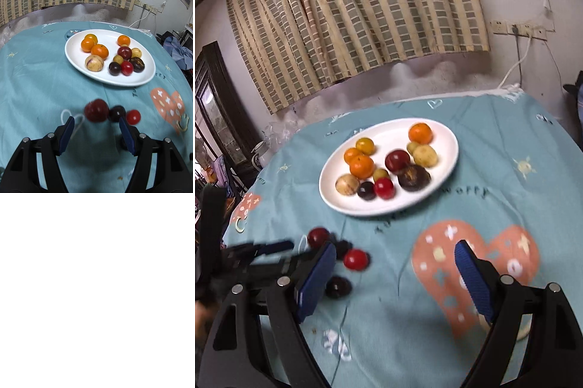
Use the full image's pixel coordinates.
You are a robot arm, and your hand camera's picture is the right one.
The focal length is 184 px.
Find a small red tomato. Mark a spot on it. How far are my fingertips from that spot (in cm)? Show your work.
Where the fingertips would meet: pixel (397, 245), depth ≈ 12.9 cm
Small red tomato: pixel (384, 187), depth ≈ 26.5 cm
Forward = object depth − fingertip depth = 26.5 − 12.9 = 13.6 cm
Right of the fingertips ≈ -1.9 cm
Down from the fingertips ≈ -4.7 cm
Total distance = √(forward² + right² + down²) = √(13.6² + (-1.9)² + (-4.7)²) = 14.5 cm
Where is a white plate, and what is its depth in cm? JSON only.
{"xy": [444, 140], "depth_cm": 31.7}
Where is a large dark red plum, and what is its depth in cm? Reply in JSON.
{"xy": [318, 236], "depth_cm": 23.6}
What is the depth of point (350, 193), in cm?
30.2
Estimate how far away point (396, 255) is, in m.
0.215
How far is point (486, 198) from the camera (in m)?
0.223
